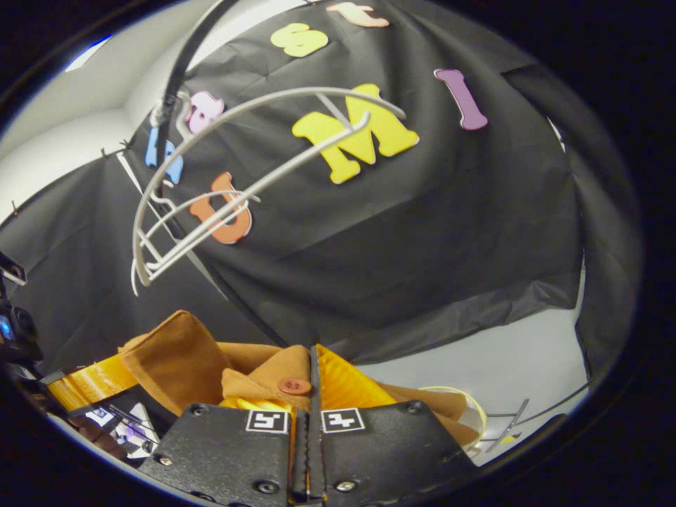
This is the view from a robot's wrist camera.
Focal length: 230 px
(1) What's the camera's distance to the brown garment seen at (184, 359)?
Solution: About 10.9 cm from the camera.
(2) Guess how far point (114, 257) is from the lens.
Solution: Its depth is about 67.1 cm.
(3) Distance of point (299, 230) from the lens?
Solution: About 87.4 cm.
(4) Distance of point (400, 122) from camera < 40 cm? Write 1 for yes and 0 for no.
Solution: 0
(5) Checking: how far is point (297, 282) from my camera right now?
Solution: Depth: 97.6 cm.
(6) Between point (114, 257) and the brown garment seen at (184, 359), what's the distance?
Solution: I get 110.0 cm.
